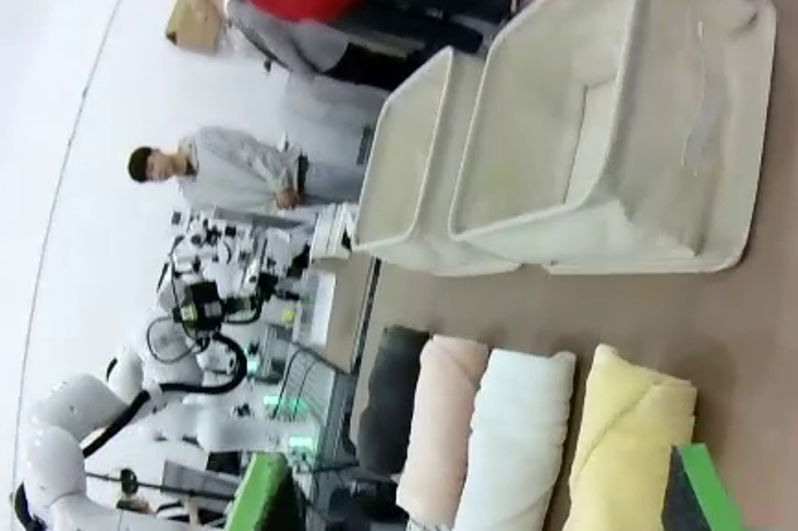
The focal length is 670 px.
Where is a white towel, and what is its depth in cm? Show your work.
Location: (522, 399)
Edge pixels: (469, 456), (557, 472)
Span in pixels = sqrt((557 - 469)^2 + (472 - 456)^2) = 89 px
True span: about 8.0 cm
Distance = focal length * true span / span in pixels = 670 * 8.0 / 89 = 60.2 cm
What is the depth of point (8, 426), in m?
4.29
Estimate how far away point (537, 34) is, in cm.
63.1
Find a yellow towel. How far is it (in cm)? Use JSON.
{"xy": [636, 408], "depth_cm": 42.7}
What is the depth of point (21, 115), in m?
4.16
